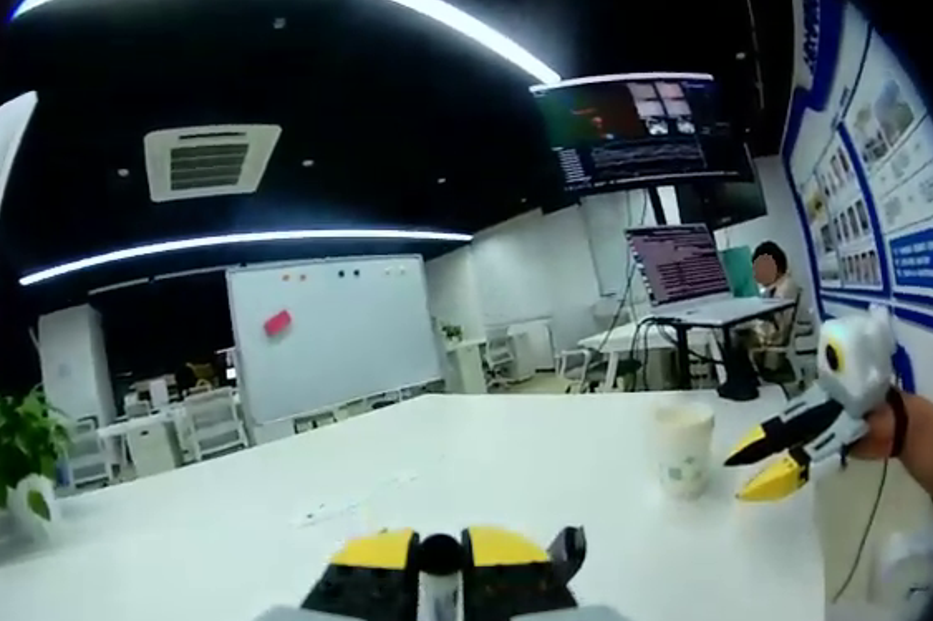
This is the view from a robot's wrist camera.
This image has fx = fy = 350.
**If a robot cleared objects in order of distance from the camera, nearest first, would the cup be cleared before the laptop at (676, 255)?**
yes

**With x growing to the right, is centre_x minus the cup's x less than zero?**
yes

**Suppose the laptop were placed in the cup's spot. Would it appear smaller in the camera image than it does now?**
no

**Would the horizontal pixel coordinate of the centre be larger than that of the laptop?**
no

